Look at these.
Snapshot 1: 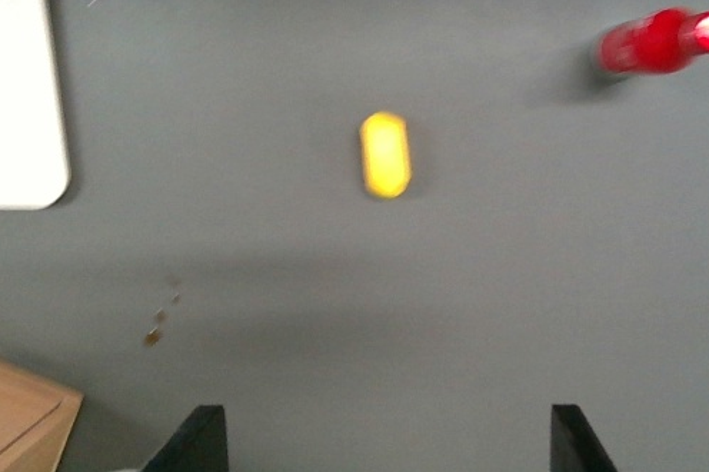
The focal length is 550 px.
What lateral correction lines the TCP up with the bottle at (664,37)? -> Around 19.7 cm to the right.
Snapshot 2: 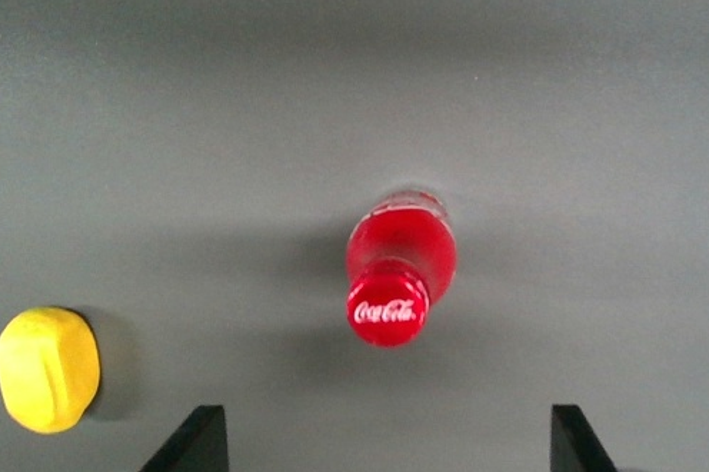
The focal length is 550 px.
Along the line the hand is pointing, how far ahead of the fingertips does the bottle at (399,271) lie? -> 2.9 cm.
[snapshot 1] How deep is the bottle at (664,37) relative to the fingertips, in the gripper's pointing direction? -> About 28.7 cm along the axis.
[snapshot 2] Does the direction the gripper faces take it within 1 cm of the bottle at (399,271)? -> No.
